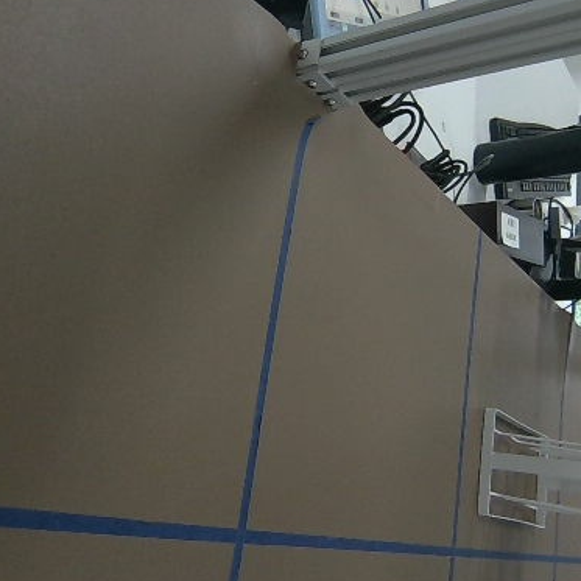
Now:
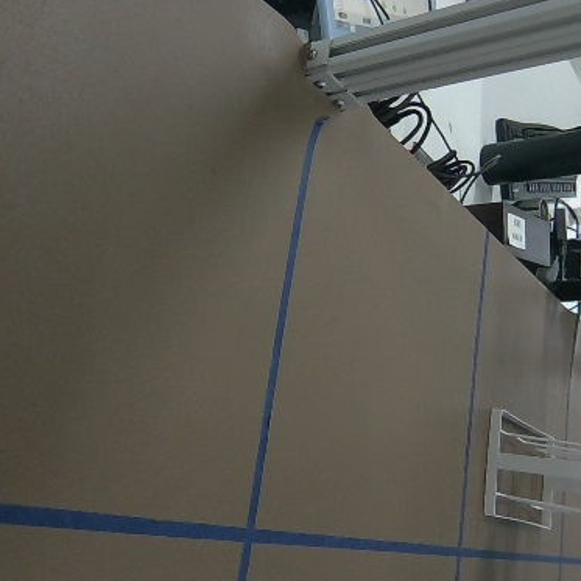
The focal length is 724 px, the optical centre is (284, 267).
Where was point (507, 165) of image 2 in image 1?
[500, 165]
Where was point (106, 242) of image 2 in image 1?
[95, 243]
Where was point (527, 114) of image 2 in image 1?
[521, 113]
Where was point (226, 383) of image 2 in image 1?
[217, 384]
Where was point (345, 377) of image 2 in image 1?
[337, 377]
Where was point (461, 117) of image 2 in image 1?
[455, 116]
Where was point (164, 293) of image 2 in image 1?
[154, 294]
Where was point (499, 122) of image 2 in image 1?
[492, 121]
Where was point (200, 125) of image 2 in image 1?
[189, 125]
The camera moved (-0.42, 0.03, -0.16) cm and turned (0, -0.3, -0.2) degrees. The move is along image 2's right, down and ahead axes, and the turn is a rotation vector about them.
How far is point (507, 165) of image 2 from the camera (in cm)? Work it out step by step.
In image 1: (500, 165)
Lens distortion: small
Corrected for the turn = (500, 165) rotated by (0, 0.3, 0.2) degrees = (504, 166)
Parallax in x = 504 - 507 = -3 px, too small to triangulate
Depth ~ 119.7 cm
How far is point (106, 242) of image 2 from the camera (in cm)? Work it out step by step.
In image 1: (95, 243)
Lens distortion: small
Corrected for the turn = (95, 243) rotated by (0, 0.3, 0.2) degrees = (99, 242)
Parallax in x = 99 - 106 = -7 px, too small to triangulate
Depth ~ 44.1 cm
